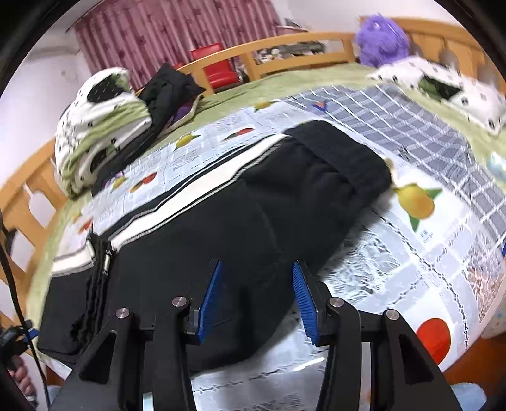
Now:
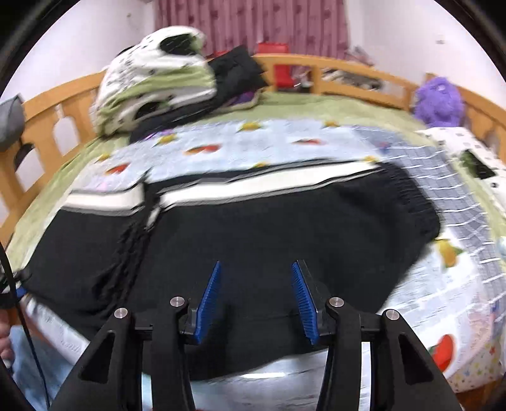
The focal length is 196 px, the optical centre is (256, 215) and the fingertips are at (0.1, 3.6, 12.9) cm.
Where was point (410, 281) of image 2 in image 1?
[361, 258]
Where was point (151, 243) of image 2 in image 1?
[109, 286]
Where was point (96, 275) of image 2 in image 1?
[72, 323]
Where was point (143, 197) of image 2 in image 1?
[92, 250]
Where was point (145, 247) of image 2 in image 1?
[105, 290]
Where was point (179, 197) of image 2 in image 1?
[123, 237]
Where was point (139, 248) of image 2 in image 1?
[101, 292]
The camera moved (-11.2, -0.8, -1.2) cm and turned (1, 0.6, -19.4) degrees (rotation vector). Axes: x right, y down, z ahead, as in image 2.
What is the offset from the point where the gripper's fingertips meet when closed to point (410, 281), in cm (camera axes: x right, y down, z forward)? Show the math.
Same point in image 1: (361, 258)
Lens distortion: too large to triangulate
Estimated depth ≈ 17.7 cm
Right of the camera ≈ 19.3 cm
Down from the camera ≈ 8.3 cm
From the fingertips = (right, down, depth) − fingertips = (19.3, 8.3, 17.7) − (0.1, 3.6, 12.9) = (19.2, 4.7, 4.8) cm
Between the fingers? no
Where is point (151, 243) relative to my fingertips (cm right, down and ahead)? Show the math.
Same point in image 1: (109, 286)
Lens distortion: too large to triangulate
Estimated depth ≈ 19.8 cm
Right of the camera ≈ -12.1 cm
Down from the camera ≈ 3.2 cm
From the fingertips = (right, down, depth) − fingertips = (-12.1, 3.2, 19.8) − (0.1, 3.6, 12.9) = (-12.2, -0.4, 6.9) cm
Between the fingers? no
